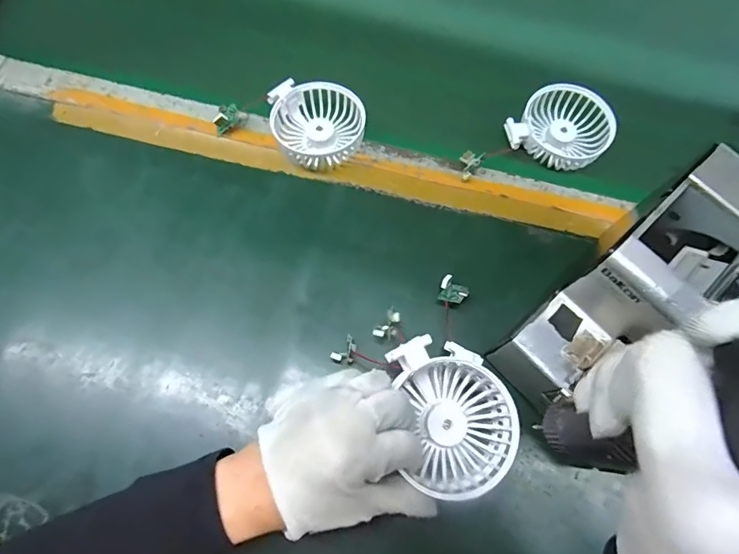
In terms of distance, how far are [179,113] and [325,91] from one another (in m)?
0.157

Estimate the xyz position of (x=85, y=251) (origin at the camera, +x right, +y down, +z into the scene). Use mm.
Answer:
(-261, -23, 425)

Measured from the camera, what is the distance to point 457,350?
0.372 m

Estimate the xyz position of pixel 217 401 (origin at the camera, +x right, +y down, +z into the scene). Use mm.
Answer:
(-126, 103, 383)

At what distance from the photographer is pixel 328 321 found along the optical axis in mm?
414

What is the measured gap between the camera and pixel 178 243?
43.3cm

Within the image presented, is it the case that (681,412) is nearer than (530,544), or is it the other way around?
(681,412)

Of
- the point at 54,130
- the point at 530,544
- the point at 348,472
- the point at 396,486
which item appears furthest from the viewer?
the point at 54,130

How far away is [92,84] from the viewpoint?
18.96 inches

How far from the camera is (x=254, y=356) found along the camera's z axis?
399 millimetres

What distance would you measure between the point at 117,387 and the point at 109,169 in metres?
0.215

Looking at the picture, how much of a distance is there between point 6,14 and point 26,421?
1.564 ft

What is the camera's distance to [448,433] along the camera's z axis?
326 mm

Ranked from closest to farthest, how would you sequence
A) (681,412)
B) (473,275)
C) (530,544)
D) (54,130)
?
(681,412) → (530,544) → (473,275) → (54,130)

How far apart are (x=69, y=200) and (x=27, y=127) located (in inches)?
4.14

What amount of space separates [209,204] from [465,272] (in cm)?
25.5

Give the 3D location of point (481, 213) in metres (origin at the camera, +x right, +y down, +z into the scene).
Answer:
(0.108, -0.061, 0.445)

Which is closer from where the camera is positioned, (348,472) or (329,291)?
(348,472)

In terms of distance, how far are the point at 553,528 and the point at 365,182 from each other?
0.336m

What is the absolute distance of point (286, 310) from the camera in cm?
41.7

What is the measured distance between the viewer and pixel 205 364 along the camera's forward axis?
0.395 meters

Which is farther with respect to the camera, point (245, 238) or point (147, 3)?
point (147, 3)

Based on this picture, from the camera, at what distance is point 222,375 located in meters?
0.392
